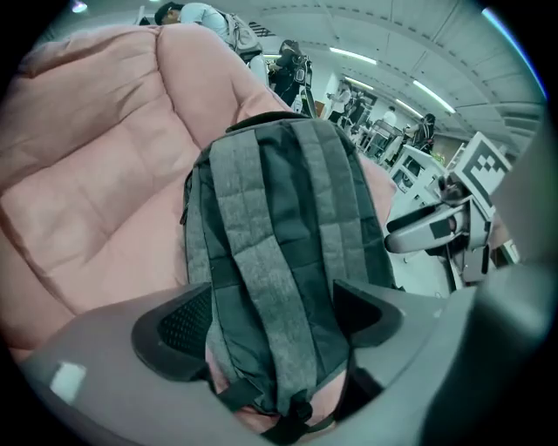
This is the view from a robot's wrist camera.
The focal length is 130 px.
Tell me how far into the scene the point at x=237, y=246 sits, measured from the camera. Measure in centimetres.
15.2 cm
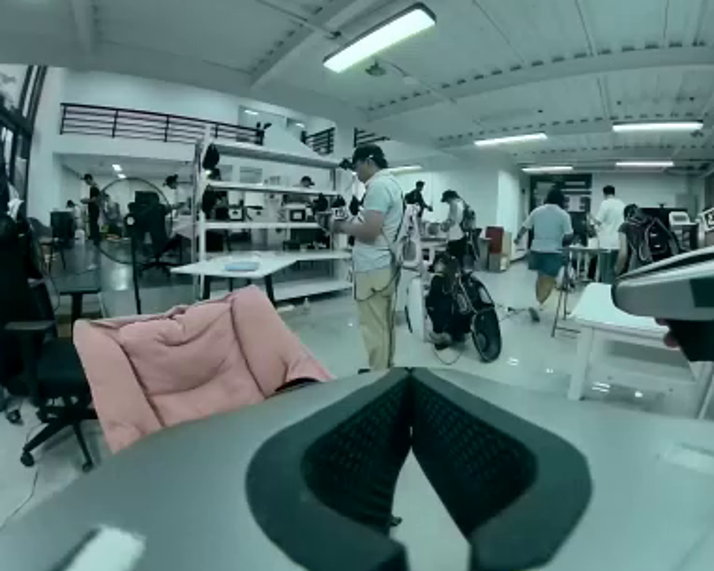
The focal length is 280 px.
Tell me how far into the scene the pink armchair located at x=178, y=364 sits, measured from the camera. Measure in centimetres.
80.1 cm
